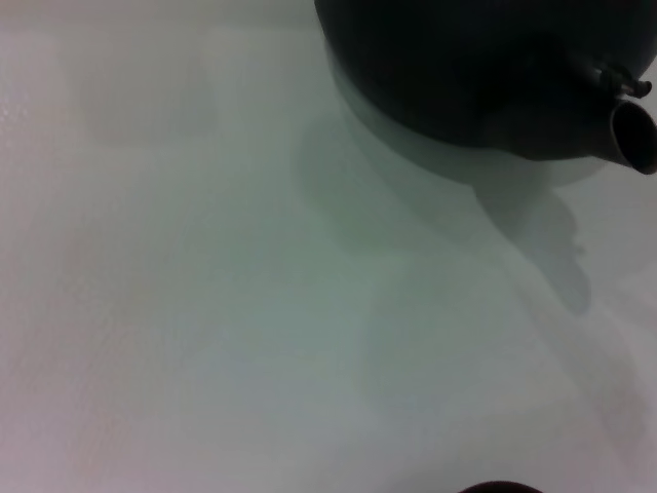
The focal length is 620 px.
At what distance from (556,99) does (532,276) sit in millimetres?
82

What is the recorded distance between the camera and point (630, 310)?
24.3 cm

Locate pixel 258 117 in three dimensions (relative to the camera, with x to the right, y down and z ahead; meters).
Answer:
(-0.031, -0.052, 0.250)

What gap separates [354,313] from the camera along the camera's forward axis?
222 millimetres

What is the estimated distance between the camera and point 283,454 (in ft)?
0.65

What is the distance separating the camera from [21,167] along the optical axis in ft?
0.73

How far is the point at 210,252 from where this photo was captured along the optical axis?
22.2cm

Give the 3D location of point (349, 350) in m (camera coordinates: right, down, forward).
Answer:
(0.005, 0.036, 0.216)

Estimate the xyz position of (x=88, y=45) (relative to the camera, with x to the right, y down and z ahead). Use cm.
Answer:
(-9.8, -8.0, 24.9)

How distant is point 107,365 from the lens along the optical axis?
20.1 cm

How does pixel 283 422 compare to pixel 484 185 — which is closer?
pixel 283 422

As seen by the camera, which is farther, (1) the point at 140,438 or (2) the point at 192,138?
(2) the point at 192,138

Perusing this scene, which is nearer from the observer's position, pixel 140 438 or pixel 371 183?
pixel 140 438

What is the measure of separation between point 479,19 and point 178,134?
0.12 meters

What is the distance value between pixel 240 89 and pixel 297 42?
37mm

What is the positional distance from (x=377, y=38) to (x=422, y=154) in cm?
5.6

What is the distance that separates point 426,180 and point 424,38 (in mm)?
63

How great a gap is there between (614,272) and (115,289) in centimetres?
18.9

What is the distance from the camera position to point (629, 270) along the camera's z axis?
251 millimetres

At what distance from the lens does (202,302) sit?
8.44 inches

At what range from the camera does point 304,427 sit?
203mm
